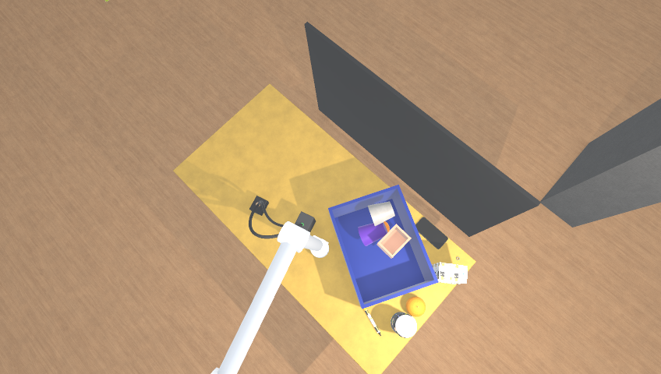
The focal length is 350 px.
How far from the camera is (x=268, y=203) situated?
1.589 metres

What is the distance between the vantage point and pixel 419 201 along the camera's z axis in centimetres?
223.8

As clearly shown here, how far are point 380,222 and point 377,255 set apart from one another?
192 mm

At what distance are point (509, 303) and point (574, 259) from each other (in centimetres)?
48.6

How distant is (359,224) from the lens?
1.542m

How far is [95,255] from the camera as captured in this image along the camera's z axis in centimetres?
224.7

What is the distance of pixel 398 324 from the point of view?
1290mm

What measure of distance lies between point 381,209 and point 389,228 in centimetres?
15.6

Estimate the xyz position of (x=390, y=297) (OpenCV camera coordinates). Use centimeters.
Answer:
(21.9, 40.5, 129.1)

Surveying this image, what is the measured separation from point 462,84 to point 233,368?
229.1cm

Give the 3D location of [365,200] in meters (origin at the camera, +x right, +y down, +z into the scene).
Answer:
(0.145, 0.056, 1.435)

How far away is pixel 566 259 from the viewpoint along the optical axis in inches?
82.37

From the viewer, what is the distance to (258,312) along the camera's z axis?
882mm

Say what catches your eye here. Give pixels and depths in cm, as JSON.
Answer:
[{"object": "phone", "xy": [431, 233], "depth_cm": 151.0}, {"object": "jar", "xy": [404, 324], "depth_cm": 128.9}, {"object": "cup", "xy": [372, 233], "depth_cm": 140.9}]

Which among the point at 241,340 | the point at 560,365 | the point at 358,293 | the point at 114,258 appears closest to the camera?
the point at 241,340

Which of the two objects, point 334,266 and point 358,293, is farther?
point 334,266

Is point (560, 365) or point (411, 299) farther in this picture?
point (560, 365)

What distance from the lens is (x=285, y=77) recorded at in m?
2.549
